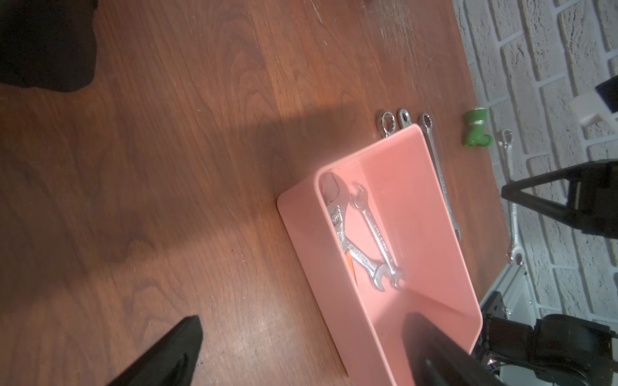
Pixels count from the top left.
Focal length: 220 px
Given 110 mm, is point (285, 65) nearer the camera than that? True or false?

false

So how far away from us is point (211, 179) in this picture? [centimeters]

18.9 cm or so.

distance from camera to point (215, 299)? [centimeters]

About 18.0 cm from the camera.

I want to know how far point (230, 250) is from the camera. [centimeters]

19.0 cm or so.

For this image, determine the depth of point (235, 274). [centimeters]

Point (235, 274) sits about 19.0 cm away.

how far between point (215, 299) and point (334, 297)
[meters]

Around 0.101 m, point to point.

